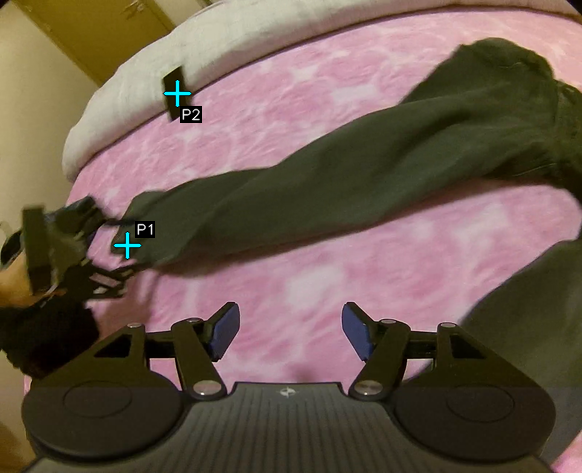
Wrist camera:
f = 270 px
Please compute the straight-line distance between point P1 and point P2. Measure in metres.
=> roughly 0.467m
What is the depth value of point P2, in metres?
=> roughly 0.583m
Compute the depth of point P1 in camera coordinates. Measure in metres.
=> roughly 0.352m
